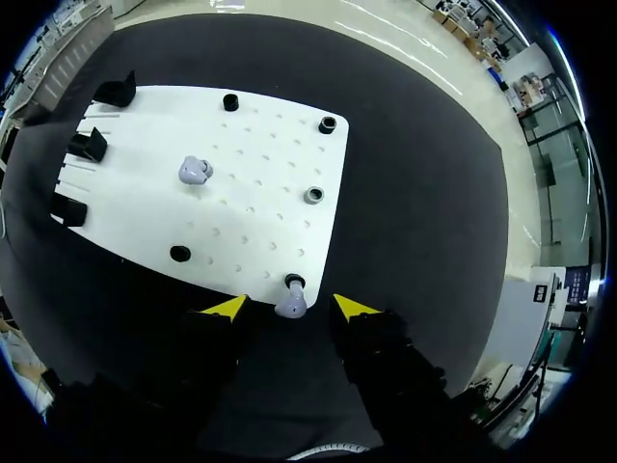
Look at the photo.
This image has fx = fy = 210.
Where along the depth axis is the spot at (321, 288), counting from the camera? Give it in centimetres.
14.7 centimetres
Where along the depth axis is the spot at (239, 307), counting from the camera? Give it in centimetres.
10.3 centimetres
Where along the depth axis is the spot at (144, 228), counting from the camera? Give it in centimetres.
12.2 centimetres
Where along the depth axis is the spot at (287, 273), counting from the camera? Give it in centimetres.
13.9 centimetres
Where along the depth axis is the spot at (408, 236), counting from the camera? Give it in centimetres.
16.6 centimetres
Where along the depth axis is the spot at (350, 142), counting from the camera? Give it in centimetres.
16.4 centimetres
